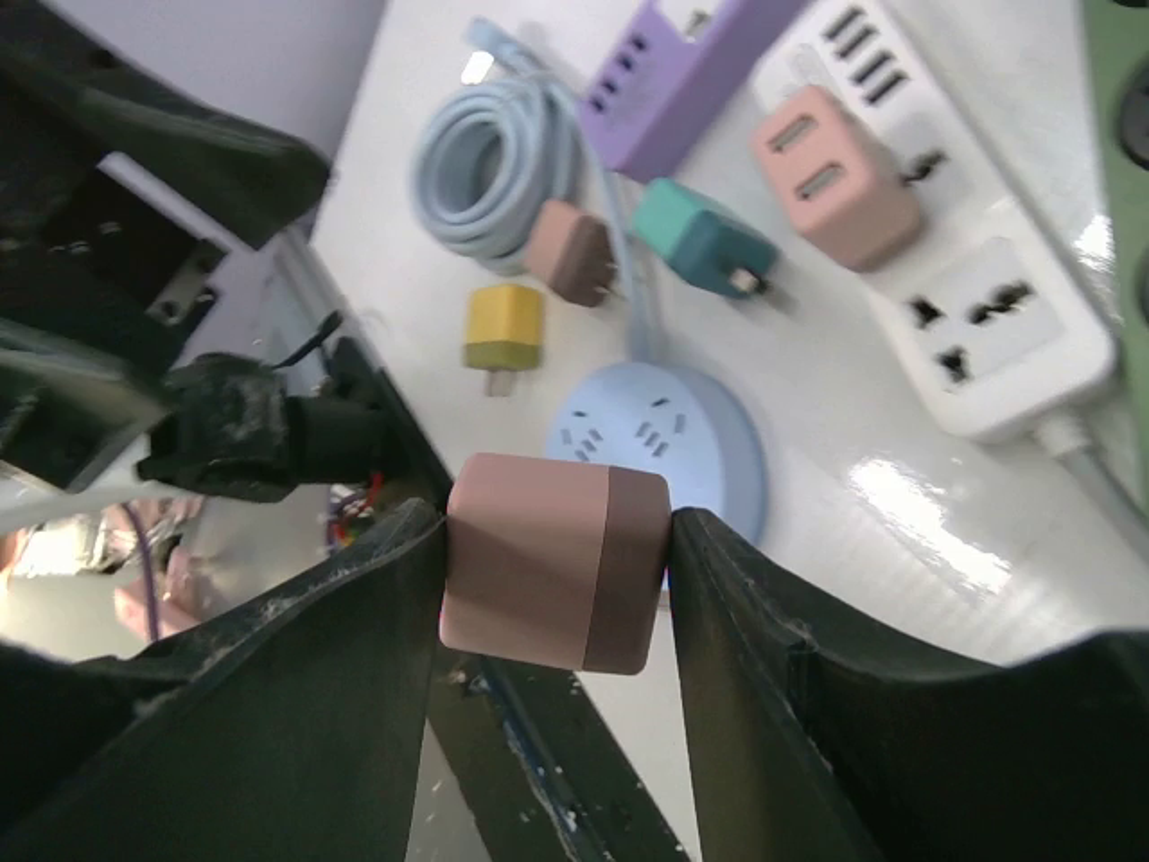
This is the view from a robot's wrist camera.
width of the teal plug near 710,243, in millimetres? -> roughly 31 mm
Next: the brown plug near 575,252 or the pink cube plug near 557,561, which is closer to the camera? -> the pink cube plug
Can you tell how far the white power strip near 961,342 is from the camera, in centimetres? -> roughly 20.3 cm
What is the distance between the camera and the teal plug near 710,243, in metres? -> roughly 0.261 m
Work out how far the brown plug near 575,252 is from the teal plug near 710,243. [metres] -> roughly 0.091 m
